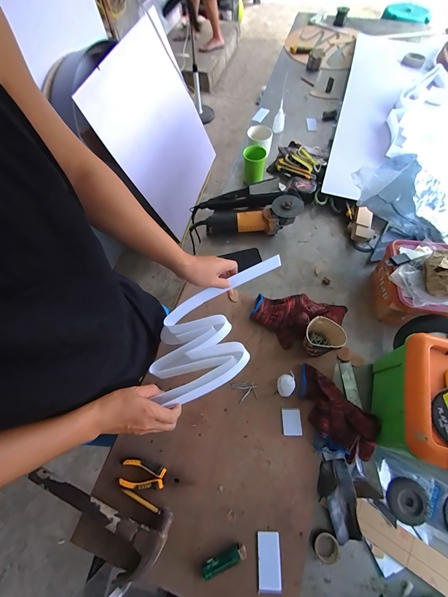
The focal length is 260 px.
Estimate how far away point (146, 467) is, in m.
0.520
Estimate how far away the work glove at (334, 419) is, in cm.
55.2
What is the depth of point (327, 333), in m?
0.566
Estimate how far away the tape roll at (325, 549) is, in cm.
48.2
